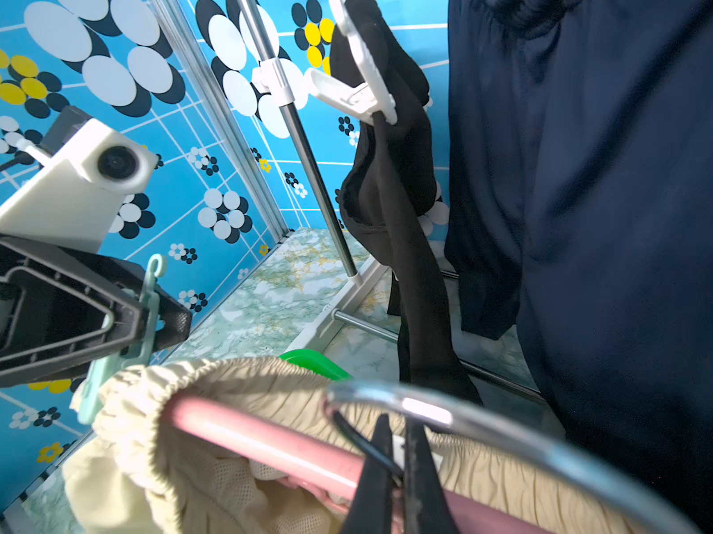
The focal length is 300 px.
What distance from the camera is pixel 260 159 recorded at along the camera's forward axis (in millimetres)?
817

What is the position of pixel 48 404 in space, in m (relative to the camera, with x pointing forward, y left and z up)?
(0.610, 0.559, -0.234)

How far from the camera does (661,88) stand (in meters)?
0.123

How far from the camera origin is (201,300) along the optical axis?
815 millimetres

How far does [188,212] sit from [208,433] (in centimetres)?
75.3

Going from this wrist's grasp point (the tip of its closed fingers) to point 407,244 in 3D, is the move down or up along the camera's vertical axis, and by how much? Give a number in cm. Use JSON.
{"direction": "up", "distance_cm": 6.2}

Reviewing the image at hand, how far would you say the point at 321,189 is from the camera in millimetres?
501

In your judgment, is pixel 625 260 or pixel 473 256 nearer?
pixel 625 260

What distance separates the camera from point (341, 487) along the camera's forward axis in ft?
0.312

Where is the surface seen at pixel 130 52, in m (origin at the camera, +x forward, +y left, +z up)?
(0.632, 0.444, 0.398)

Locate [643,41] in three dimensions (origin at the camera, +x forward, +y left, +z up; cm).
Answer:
(12.1, -13.0, 9.6)

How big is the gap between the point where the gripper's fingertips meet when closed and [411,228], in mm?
121

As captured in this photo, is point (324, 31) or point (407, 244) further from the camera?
point (324, 31)

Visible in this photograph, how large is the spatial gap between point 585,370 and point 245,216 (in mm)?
855

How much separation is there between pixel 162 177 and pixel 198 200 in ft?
0.290

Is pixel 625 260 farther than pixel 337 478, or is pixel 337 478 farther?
pixel 625 260

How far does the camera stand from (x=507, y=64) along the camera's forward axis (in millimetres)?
249

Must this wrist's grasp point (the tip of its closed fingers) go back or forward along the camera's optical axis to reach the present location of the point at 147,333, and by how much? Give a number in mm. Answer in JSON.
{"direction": "forward", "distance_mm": 74}

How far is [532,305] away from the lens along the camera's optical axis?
0.277 metres

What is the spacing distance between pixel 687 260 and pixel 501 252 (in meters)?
0.218

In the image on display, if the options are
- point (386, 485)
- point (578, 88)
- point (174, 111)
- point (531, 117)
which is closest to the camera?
point (386, 485)

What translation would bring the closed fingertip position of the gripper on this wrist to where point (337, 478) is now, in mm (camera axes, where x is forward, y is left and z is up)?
(0, 16, -13)

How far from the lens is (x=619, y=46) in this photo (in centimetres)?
13.2

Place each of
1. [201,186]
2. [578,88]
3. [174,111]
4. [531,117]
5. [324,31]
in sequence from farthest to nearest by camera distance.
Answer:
1. [201,186]
2. [174,111]
3. [324,31]
4. [531,117]
5. [578,88]

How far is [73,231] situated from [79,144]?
0.052 metres

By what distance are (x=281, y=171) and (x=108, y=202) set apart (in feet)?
2.050

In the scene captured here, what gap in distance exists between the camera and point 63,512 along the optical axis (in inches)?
19.48
